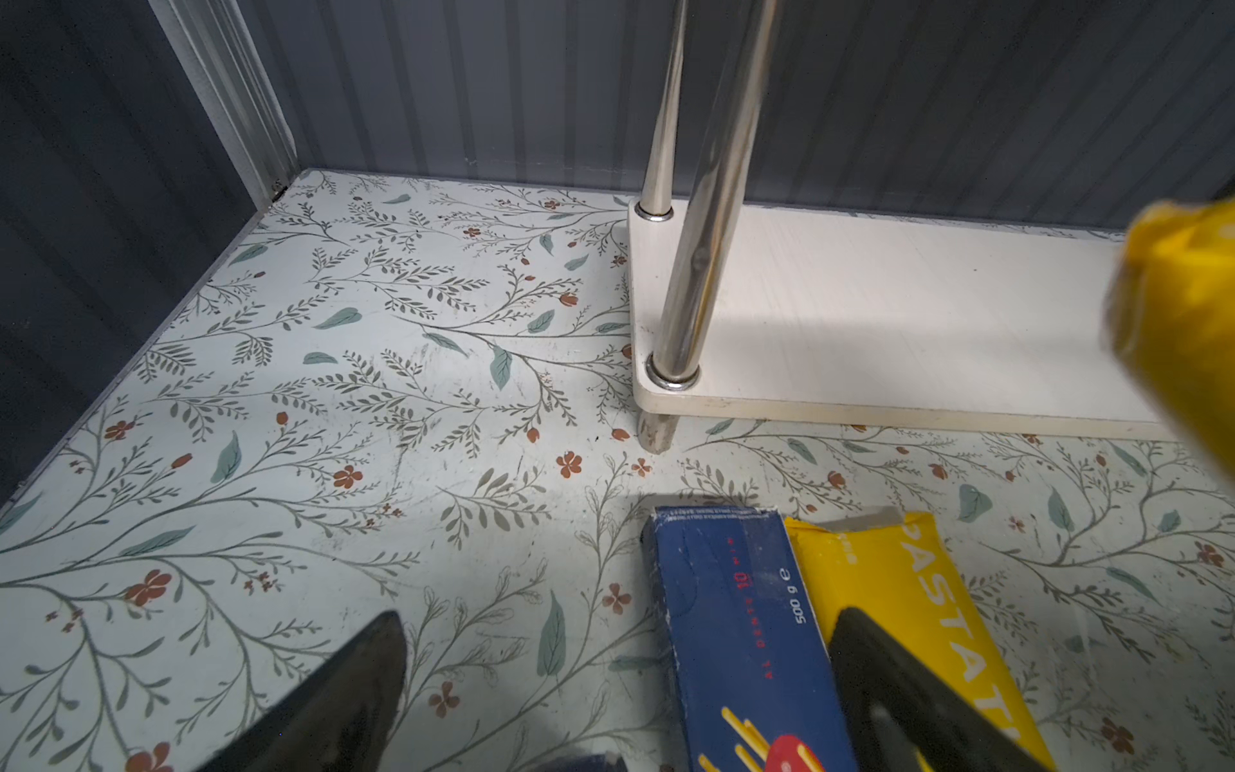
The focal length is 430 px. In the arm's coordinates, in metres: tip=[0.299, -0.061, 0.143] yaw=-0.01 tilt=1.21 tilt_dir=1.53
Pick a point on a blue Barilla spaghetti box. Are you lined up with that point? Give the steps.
Blue Barilla spaghetti box: at (735, 622)
Spot straight below the gripper: (590, 729)
Gap right in the picture ≈ 0.061 m
Gap up in the picture ≈ 0.031 m
Picture right, in the arm's axes = (cos(yaw), sin(yaw)) = (cos(-0.01), sin(-0.01)) = (1.000, -0.010)
Picture up, in the arm's axes = (-sin(yaw), cos(yaw)) = (0.010, 1.000)
Move = gap right × picture right + gap up × picture up = 0.061 × (1.000, -0.010) + 0.031 × (0.010, 1.000) = (0.061, 0.030) m
Goal = tip + move = (0.299, -0.061) + (0.061, 0.030) = (0.360, -0.031) m
Length of the move = √(0.061² + 0.030²) = 0.068 m
Lined up (within 0.02 m)? 0.068 ≥ 0.02, so no
